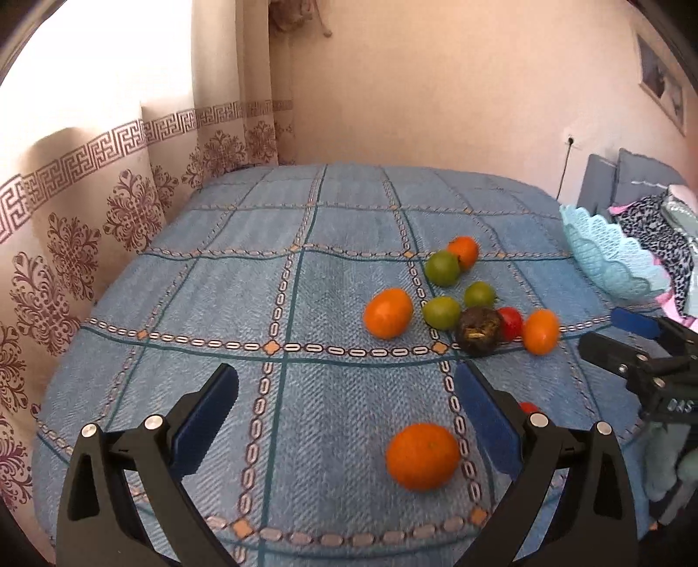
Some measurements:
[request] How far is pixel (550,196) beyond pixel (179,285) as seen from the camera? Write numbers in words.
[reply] Twenty-five centimetres.
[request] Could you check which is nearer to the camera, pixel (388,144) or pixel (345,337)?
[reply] Pixel (345,337).
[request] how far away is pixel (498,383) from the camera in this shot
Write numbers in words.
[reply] Seventeen centimetres.
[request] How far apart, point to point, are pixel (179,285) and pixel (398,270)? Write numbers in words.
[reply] Twenty-three centimetres.
